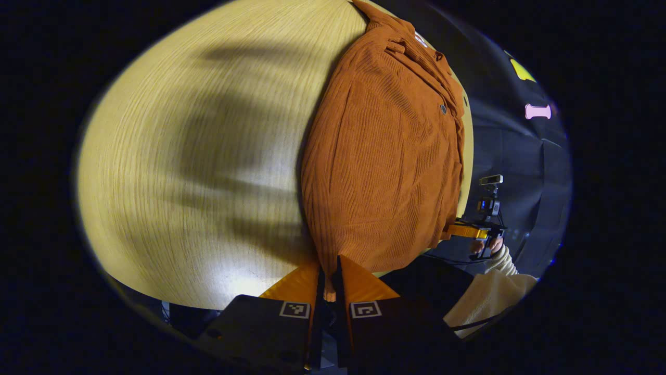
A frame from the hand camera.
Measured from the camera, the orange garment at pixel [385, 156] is 16.4 cm away.
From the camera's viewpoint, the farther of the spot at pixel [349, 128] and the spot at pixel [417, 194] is the spot at pixel [417, 194].
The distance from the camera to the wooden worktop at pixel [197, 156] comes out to 8.1 cm.
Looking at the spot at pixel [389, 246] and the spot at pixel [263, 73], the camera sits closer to the spot at pixel [263, 73].
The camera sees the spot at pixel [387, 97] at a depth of 14.8 cm.
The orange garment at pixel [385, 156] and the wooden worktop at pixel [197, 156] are 16.7 cm apart.
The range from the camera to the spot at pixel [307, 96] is 11.2 cm.
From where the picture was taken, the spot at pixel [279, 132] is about 10.9 cm away.
